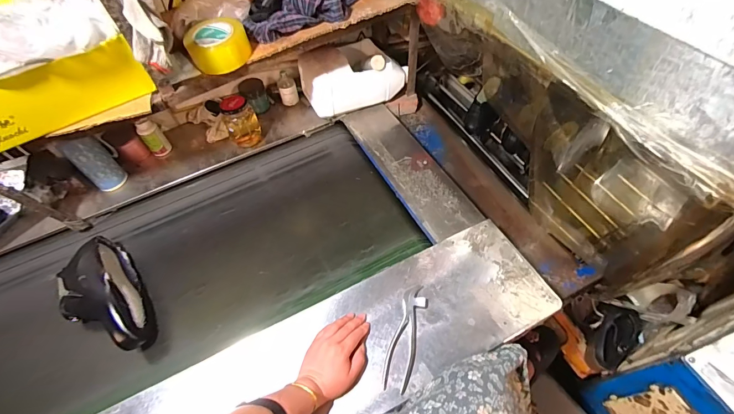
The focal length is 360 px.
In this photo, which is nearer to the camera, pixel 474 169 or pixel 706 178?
pixel 706 178

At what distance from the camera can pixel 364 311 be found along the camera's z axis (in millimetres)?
681

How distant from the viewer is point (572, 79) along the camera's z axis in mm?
575

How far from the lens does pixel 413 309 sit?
0.676 metres

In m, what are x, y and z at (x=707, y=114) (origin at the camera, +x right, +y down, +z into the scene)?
(0.415, -0.113, 0.442)

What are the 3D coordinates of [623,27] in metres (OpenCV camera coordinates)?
(0.339, -0.237, 0.480)

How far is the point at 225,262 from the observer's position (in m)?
0.803

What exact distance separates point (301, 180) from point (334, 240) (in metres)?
0.200

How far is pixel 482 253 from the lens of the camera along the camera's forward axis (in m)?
0.736

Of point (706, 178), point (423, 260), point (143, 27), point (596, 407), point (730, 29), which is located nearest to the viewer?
point (730, 29)

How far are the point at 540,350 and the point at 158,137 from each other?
1.127 meters

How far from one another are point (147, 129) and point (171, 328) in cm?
50.6

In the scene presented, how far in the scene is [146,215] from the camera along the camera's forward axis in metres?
0.873

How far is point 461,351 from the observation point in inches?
24.88

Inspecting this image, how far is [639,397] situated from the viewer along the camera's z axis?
86.7 centimetres

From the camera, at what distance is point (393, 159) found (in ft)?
3.008

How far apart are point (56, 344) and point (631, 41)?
113.4 cm

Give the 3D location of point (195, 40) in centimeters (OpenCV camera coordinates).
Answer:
(-34.5, -33.4, 72.9)

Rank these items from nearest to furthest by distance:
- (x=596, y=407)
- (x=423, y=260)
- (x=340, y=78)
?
(x=423, y=260) → (x=340, y=78) → (x=596, y=407)

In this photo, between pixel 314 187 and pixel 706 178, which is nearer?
pixel 706 178

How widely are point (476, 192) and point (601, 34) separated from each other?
46.1cm

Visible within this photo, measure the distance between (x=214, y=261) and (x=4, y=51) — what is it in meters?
0.494
